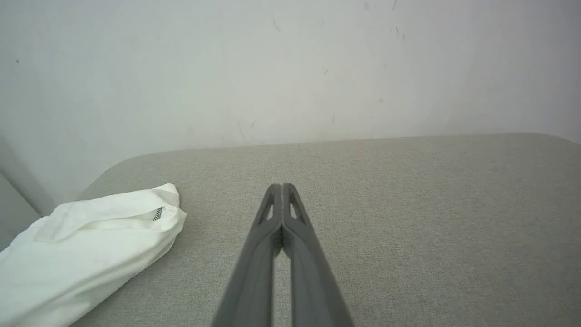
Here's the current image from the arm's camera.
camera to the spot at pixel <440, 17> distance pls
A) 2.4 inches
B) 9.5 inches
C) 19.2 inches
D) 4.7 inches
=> C
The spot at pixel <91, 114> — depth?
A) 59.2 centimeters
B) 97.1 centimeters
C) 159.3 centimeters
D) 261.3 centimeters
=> A
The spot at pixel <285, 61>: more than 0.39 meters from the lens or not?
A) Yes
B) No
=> A
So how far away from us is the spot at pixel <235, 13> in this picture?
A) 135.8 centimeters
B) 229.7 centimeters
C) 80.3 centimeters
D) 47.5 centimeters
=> D
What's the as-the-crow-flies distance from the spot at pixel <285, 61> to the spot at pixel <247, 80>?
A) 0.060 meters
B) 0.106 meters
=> B
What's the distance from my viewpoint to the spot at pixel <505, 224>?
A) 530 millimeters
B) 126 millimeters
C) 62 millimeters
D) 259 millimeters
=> D
